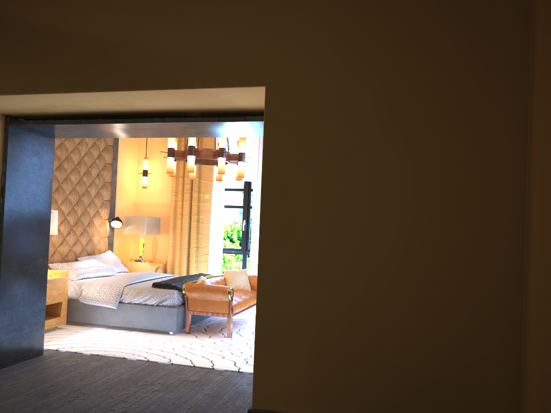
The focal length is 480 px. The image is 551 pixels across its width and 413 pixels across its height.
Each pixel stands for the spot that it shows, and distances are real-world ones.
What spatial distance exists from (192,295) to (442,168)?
3753 mm

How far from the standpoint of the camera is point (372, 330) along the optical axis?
2782 mm

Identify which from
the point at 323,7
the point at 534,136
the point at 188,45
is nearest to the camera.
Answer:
the point at 534,136

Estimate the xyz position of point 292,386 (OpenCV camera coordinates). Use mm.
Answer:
(106, 1027, 2883)

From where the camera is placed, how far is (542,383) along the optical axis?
88.3 inches

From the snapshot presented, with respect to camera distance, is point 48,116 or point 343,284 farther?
point 48,116

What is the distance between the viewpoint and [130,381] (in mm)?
3960

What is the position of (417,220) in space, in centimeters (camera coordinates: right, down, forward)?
(82, 2, 274)

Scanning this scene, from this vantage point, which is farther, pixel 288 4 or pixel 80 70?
pixel 80 70

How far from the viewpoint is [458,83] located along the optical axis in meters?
2.72

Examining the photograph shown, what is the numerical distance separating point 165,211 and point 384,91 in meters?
6.16

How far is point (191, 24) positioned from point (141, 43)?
375mm

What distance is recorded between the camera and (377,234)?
280 cm

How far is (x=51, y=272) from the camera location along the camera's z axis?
580 cm

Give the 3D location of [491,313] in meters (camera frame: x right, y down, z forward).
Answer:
(1.19, 0.53, 2.63)

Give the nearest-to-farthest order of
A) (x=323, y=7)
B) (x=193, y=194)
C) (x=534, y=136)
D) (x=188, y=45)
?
(x=534, y=136)
(x=323, y=7)
(x=188, y=45)
(x=193, y=194)

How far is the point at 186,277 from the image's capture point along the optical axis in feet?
21.0

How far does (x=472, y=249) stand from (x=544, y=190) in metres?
0.51

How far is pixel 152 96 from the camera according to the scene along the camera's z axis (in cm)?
334

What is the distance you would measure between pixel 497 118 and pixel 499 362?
53.1 inches

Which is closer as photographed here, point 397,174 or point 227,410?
point 397,174

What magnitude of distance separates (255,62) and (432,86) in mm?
1090

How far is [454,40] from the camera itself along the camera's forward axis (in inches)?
108
